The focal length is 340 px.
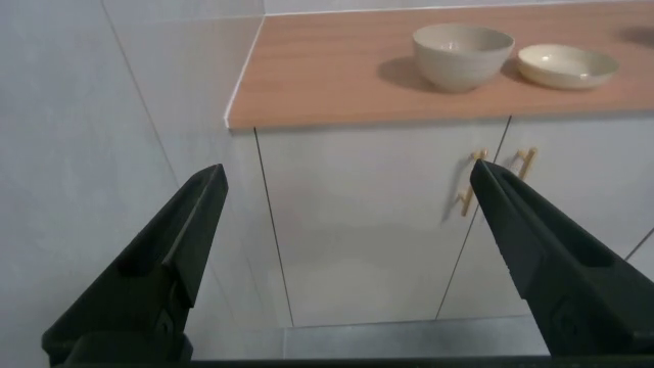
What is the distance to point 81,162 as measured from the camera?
168 mm

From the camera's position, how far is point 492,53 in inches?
17.17

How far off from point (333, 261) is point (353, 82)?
365 mm

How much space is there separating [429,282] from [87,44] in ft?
2.52

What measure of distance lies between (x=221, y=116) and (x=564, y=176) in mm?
581

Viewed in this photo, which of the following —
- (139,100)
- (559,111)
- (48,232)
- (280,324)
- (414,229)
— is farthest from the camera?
(280,324)

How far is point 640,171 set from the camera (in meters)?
0.59

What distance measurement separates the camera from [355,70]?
0.56m

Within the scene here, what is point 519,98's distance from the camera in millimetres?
475

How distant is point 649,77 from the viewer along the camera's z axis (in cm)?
53.5

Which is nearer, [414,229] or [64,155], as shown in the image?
[64,155]

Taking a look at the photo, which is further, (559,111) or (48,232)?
(559,111)

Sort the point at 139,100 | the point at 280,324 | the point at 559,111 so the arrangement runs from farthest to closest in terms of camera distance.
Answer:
the point at 280,324, the point at 559,111, the point at 139,100

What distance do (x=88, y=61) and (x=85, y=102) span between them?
22 millimetres

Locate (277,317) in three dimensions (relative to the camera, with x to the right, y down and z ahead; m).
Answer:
(-0.126, 0.333, 0.858)

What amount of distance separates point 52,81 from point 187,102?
0.15 m

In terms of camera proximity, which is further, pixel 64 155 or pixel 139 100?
pixel 139 100

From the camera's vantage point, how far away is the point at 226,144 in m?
0.44

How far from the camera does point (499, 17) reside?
82.9cm

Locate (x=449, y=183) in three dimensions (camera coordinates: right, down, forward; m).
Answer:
(0.211, -0.009, 0.573)

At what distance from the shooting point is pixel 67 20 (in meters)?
0.16

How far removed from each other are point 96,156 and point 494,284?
852 mm

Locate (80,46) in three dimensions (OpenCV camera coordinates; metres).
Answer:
(-0.125, -0.072, 0.167)
